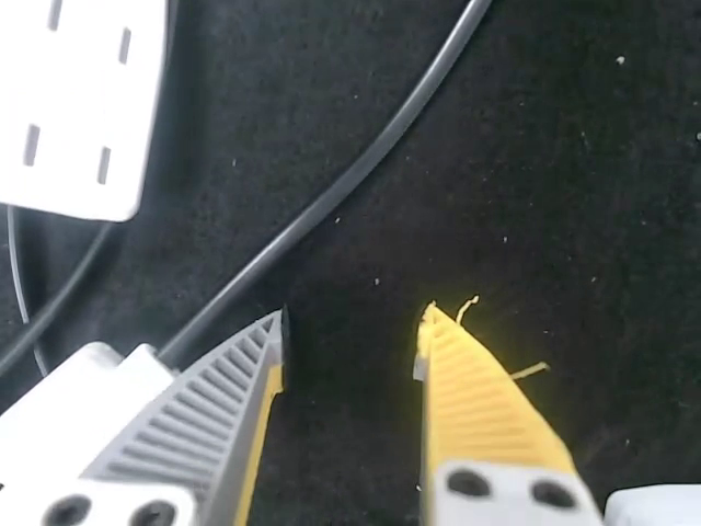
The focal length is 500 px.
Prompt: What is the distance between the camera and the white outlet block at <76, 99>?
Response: It's about 8.6 cm away.

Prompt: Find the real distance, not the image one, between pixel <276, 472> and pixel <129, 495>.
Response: Just about 6.6 cm.

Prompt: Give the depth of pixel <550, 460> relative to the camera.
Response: It's 8.0 cm away.

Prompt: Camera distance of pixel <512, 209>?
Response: Roughly 12.5 cm.

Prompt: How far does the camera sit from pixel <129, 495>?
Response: Its depth is about 6.9 cm.

